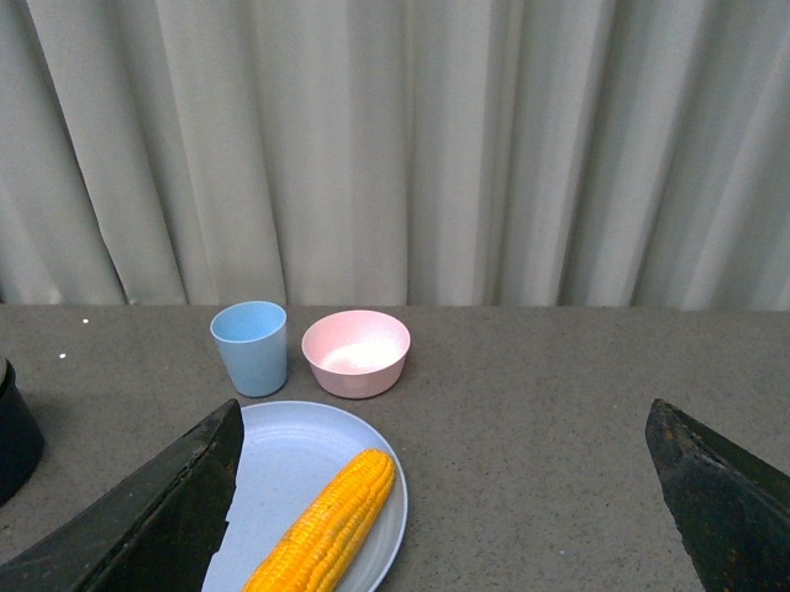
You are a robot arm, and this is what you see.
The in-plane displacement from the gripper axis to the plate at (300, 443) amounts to 10 cm to the left and 28 cm down.
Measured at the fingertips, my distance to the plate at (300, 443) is 40 cm.
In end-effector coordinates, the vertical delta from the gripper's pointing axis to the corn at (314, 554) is 24 cm down.
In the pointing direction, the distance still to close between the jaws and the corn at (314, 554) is 12 cm.
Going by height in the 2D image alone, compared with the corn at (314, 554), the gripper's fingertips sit higher.
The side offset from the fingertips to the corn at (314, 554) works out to 6 cm to the left.
